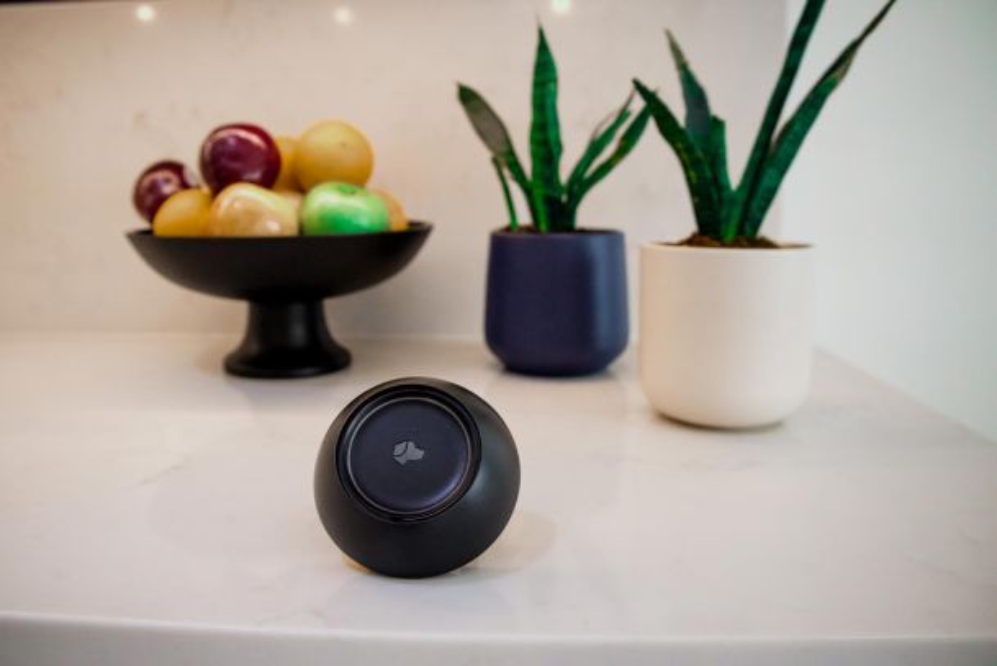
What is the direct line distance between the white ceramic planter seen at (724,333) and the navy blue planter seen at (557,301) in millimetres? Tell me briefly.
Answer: Straight line: 209 millimeters.
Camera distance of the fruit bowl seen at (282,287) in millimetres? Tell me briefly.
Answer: 977 millimeters, roughly.
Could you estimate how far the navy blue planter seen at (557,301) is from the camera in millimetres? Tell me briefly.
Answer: Close to 991 millimeters.
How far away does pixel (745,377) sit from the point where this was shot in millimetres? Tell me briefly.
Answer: Roughly 824 millimeters.
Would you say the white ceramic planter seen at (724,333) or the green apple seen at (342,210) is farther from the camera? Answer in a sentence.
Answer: The green apple is farther.
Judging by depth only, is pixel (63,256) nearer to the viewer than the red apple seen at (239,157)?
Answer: No
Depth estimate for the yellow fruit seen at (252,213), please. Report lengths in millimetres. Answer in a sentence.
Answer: It's 957 millimeters away.
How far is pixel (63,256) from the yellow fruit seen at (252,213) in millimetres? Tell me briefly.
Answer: Straight line: 380 millimeters.
